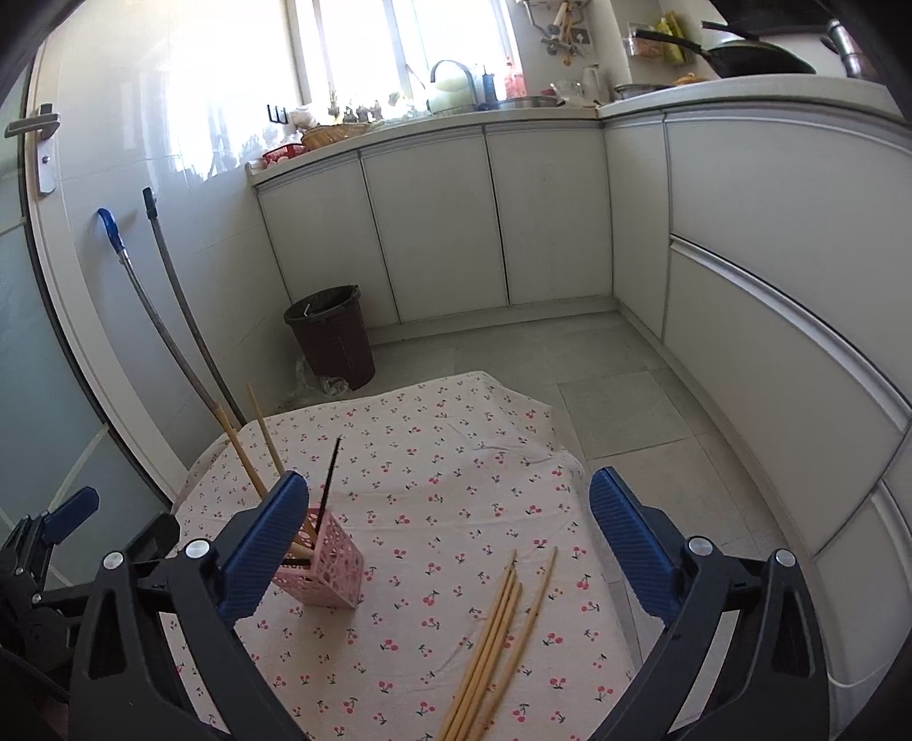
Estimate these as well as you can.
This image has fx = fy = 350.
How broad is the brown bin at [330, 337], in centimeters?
21.8
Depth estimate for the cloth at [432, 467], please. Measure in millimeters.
437
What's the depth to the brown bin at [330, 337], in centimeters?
99.7
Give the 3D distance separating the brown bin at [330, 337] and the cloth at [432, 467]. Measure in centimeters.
69.1
